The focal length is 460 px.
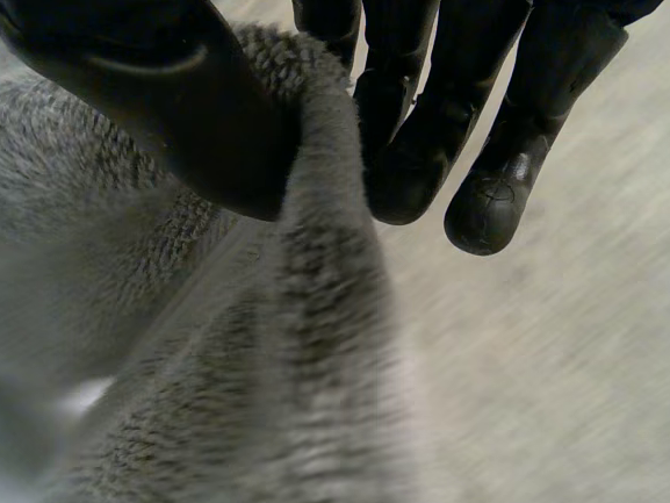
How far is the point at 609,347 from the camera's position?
568 millimetres

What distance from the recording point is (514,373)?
0.60 m

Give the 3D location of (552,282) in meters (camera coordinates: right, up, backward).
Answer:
(0.288, -0.042, -0.604)

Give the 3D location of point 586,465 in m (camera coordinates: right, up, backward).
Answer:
(0.311, -0.264, -0.554)

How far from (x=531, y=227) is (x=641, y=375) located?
226mm

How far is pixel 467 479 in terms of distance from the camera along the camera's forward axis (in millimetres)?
597

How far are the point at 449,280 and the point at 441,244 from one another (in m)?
0.05

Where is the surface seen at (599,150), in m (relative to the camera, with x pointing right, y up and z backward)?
(0.354, 0.135, -0.609)

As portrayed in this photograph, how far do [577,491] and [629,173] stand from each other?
40.9 cm

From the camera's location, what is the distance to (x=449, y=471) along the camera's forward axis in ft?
2.00

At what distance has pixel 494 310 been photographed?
62.4 centimetres

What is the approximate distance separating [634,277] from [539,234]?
125mm

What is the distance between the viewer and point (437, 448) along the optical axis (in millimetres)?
614

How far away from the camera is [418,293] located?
0.66m

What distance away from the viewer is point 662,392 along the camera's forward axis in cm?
54.2

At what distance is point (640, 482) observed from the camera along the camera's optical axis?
20.98 inches

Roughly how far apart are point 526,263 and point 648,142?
0.22 m

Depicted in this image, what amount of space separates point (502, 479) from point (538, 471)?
4.6 cm
